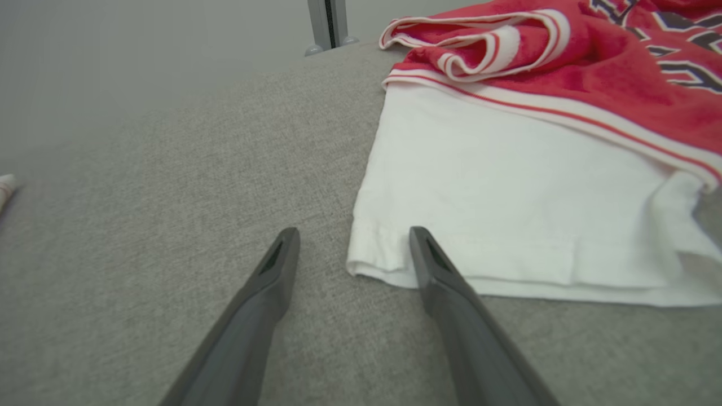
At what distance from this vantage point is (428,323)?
0.09 meters

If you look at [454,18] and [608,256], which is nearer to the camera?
[608,256]

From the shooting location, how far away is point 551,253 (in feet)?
0.30

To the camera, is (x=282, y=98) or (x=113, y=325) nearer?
(x=113, y=325)

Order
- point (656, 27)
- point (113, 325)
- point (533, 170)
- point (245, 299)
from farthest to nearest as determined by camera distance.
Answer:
point (656, 27)
point (533, 170)
point (113, 325)
point (245, 299)

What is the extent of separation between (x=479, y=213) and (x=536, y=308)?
0.124 feet

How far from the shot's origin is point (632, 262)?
3.44 inches

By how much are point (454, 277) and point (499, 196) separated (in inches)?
2.01

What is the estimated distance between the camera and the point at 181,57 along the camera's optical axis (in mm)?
439

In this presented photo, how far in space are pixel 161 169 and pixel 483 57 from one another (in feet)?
0.59

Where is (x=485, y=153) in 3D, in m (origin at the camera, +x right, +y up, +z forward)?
(0.056, 0.028, 0.126)

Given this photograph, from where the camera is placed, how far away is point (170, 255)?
110 millimetres

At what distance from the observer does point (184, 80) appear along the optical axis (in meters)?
0.47

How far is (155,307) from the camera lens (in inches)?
3.85

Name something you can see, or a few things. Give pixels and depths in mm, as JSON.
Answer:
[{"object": "white sleeve", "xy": [507, 198], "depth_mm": 111}]

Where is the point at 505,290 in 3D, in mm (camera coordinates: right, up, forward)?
(47, -25, 90)

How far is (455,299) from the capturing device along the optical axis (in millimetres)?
72

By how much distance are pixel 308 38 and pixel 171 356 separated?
21.66 inches
